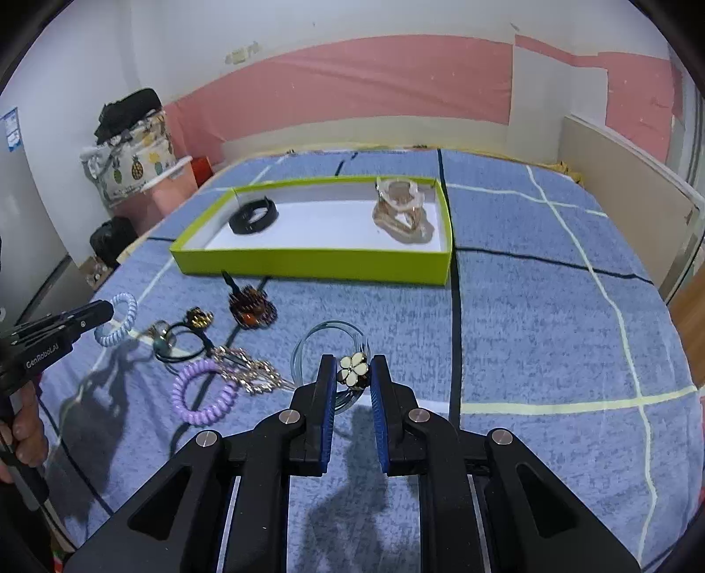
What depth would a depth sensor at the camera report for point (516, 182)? 34.6cm.
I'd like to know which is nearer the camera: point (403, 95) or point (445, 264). Point (445, 264).
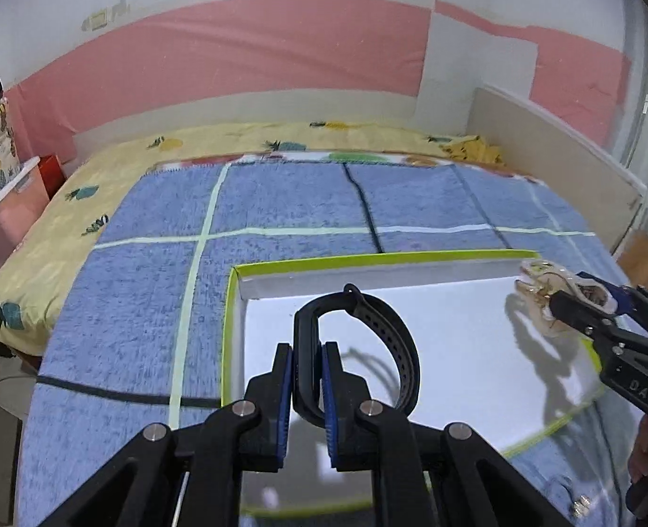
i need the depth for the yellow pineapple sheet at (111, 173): 89.9cm.
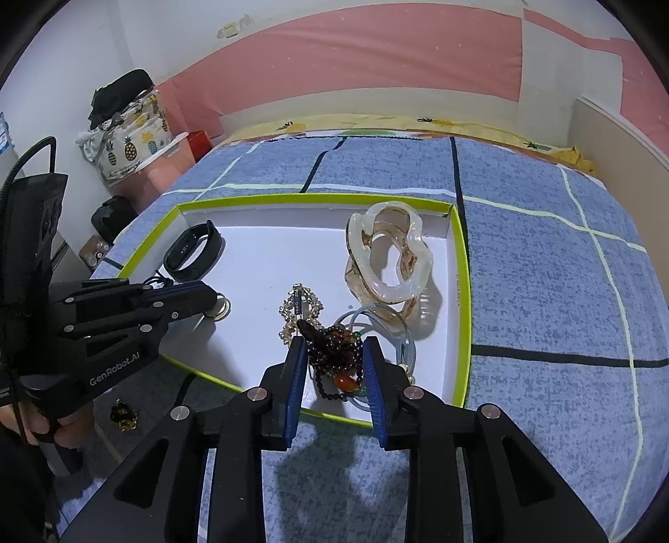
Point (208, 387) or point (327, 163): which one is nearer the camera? Point (208, 387).
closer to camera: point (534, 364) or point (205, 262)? Point (534, 364).
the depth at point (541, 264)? 15.9cm.
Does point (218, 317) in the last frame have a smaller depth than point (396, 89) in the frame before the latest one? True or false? True.
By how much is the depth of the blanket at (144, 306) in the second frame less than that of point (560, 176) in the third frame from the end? 17.1cm.
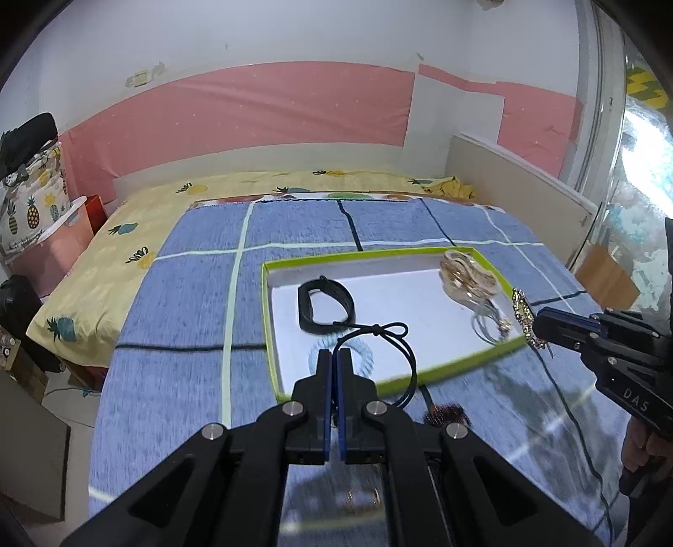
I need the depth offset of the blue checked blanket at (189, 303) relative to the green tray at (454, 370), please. 5.3cm.
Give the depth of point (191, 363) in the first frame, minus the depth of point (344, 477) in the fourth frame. 2.7cm.
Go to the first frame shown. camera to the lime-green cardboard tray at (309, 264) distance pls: 21.8cm.
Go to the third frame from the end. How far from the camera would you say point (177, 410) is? 14.2cm.
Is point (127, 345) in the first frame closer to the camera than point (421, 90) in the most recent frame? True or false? True.
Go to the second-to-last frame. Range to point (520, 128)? 82.7cm.
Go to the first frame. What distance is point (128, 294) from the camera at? 18.2cm.
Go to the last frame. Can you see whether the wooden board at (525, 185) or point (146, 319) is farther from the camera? The wooden board at (525, 185).
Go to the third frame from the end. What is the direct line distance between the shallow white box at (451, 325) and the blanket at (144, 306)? 23.8cm.
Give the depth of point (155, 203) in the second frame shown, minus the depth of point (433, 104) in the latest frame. -79.2cm.
